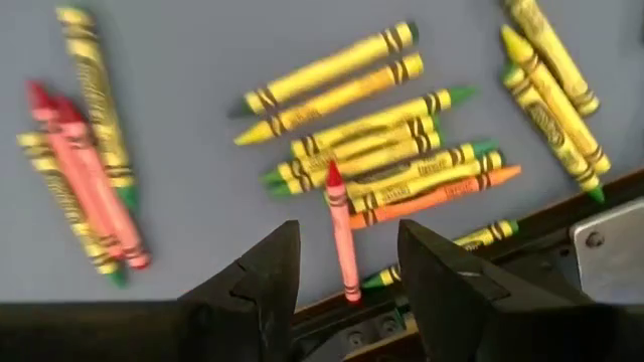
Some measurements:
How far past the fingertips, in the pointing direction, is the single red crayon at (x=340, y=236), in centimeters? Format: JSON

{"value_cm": 5.5}

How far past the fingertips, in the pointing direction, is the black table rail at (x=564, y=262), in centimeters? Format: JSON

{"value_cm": 4.0}

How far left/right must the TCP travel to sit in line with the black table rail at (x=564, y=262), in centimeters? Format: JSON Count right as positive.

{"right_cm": 10.9}

